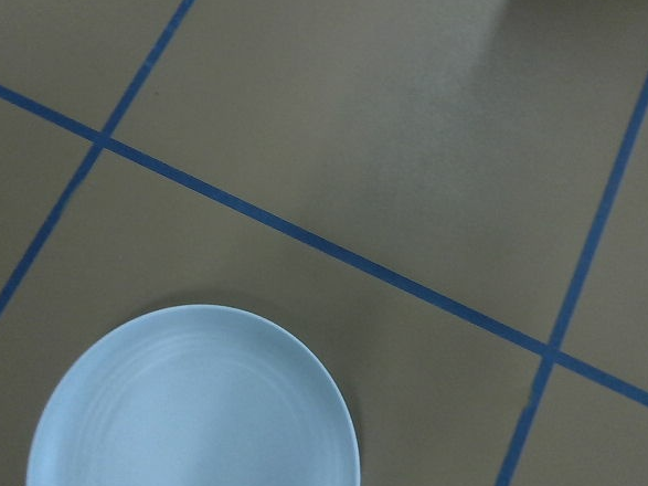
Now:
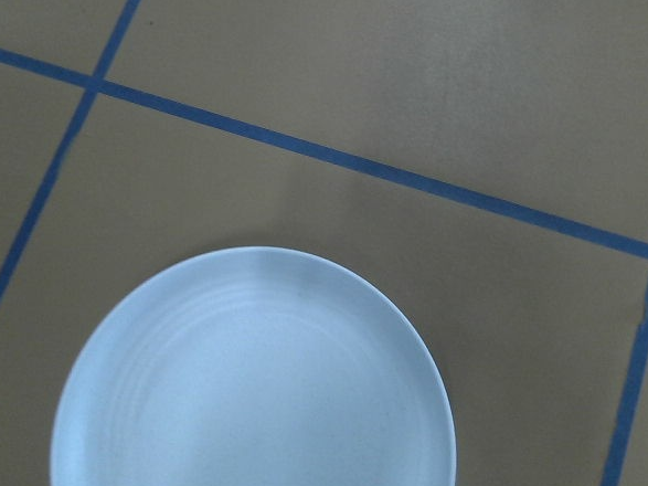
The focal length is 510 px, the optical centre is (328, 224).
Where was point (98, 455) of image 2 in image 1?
[67, 461]
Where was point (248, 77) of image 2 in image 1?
[234, 154]
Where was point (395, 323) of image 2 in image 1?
[325, 384]
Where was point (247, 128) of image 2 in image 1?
[228, 198]
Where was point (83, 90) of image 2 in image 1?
[91, 143]
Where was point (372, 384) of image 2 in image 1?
[300, 430]
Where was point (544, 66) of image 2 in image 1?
[481, 180]
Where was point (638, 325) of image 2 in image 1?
[523, 408]
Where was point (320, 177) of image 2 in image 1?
[283, 249]
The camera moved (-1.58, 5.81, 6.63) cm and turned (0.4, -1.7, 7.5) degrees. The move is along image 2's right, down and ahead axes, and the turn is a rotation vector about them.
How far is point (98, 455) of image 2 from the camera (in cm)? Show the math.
Match in image 1: (67, 461)
Lens distortion: small
With the camera's turn undone = (67, 461) rotated by (-0.4, 1.7, -7.5) degrees = (118, 493)
Parallax in y = 493 - 455 = 38 px
Pixels from centre = 493 - 224 = 269 px
Depth = (focal length * move down - pixels from centre * move ahead) / parallax = (510 * 5.81 - 269 * 6.63) / 38 = (2963.1 - 1783.47) / 38 = 1179.63 / 38 = 31.0 cm
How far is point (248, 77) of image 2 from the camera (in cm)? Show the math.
Match in image 1: (234, 154)
Lens distortion: small
With the camera's turn undone = (234, 154) rotated by (-0.4, 1.7, -7.5) degrees = (242, 170)
Parallax in y = 170 - 77 = 93 px
Pixels from centre = 170 - 224 = -54 px
Depth = (focal length * move down - pixels from centre * move ahead) / parallax = (510 * 5.81 - (-54) * 6.63) / 93 = (2963.1 - (-358.02)) / 93 = 3321.12 / 93 = 35.7 cm
